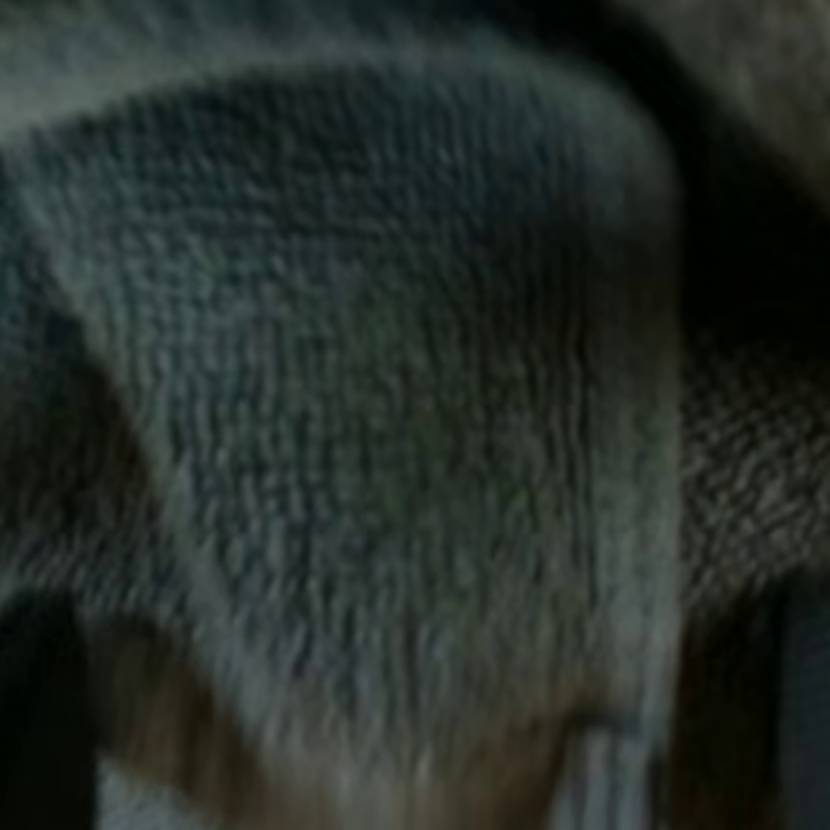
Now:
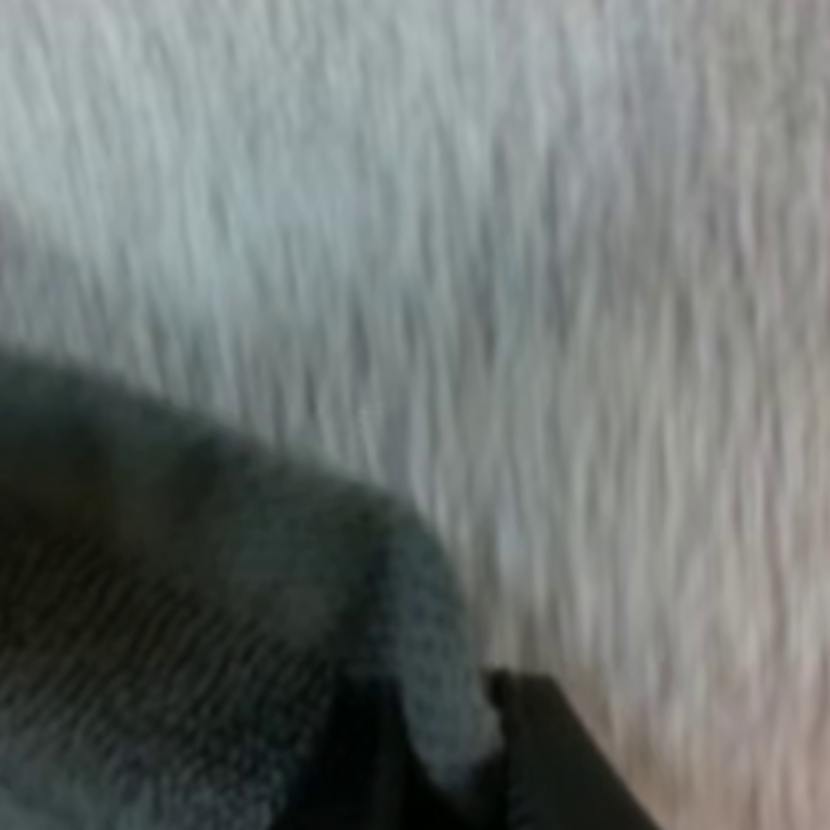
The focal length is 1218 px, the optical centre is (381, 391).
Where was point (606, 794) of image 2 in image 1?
on the gripper
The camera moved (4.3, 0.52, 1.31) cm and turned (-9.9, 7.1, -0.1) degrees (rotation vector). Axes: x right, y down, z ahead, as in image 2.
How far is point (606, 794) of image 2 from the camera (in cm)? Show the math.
Match in image 1: it moves with the camera, so can't triangulate
Depth ≈ 7.5 cm
